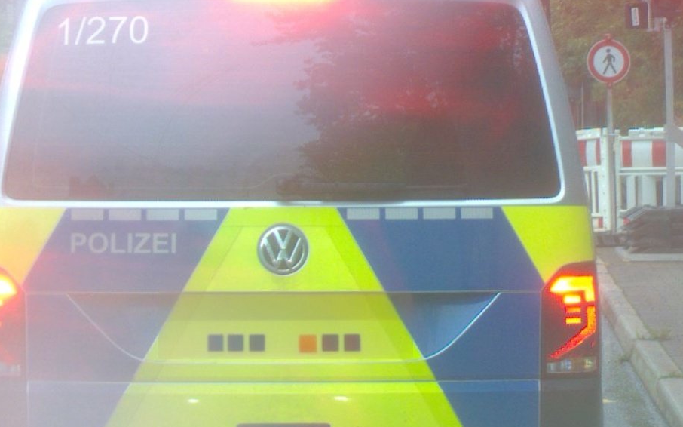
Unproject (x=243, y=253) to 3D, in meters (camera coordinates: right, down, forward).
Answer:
(-0.27, 0.11, 7.00)

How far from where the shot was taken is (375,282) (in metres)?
6.99

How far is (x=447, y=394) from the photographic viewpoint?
7007mm

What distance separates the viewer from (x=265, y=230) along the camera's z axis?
698cm

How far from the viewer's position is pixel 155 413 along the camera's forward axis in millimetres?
6998

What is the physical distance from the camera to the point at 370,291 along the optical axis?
22.9 feet

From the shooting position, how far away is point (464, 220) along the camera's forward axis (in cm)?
701

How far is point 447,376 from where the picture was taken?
7.07m

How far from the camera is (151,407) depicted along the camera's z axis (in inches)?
275

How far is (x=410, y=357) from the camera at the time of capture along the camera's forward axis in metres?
7.02

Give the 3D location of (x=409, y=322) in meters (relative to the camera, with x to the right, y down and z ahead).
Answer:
(0.19, 0.29, 7.05)
